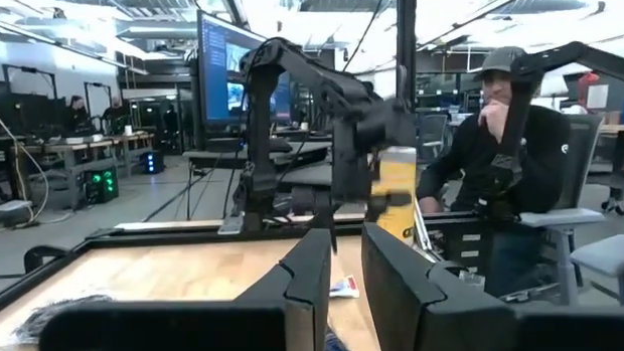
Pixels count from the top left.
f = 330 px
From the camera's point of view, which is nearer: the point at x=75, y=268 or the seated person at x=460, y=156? the point at x=75, y=268
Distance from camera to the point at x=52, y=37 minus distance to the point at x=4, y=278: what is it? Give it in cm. 258cm
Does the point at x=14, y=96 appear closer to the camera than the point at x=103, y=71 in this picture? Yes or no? yes
